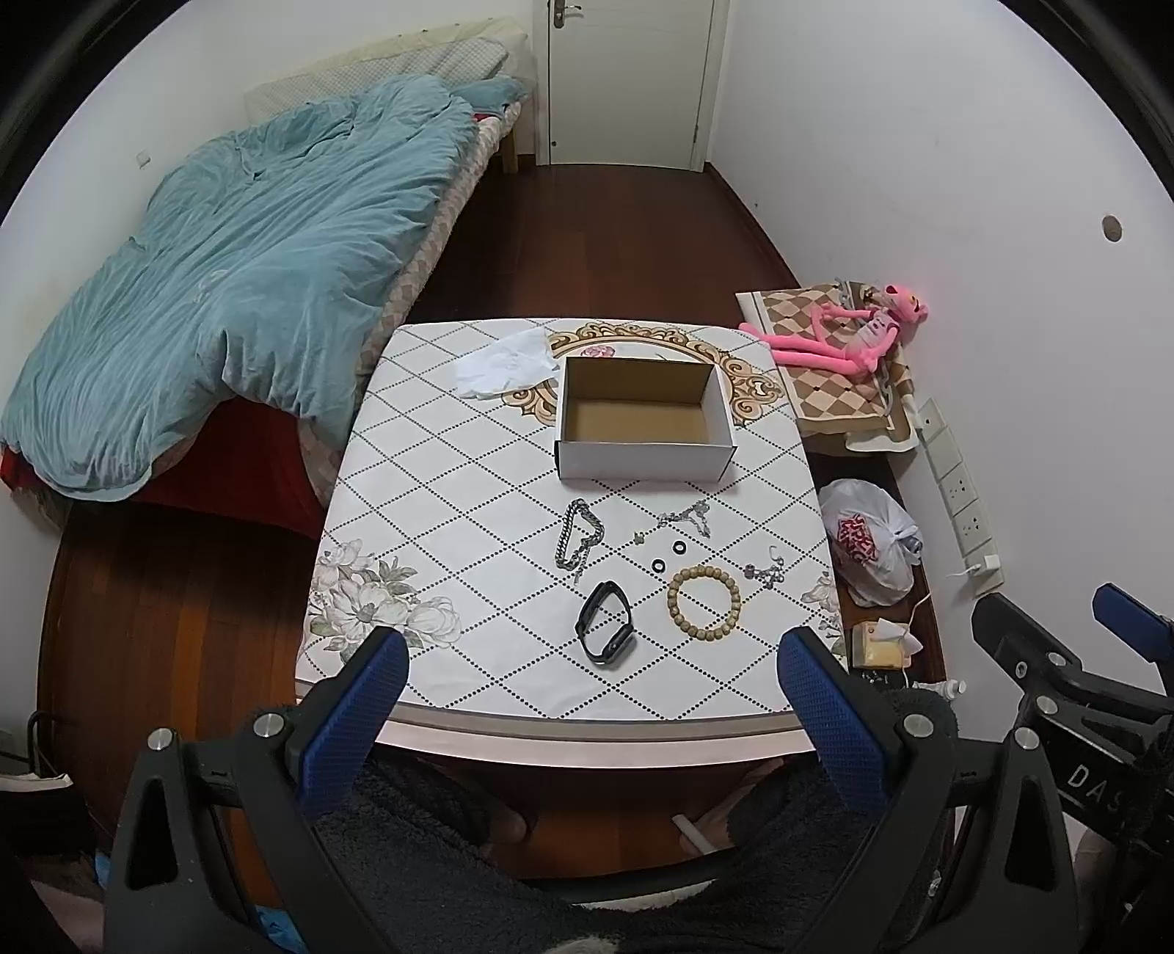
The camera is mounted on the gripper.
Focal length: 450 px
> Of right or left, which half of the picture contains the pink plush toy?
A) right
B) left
A
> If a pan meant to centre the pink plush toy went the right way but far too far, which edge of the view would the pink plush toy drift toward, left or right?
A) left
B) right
A
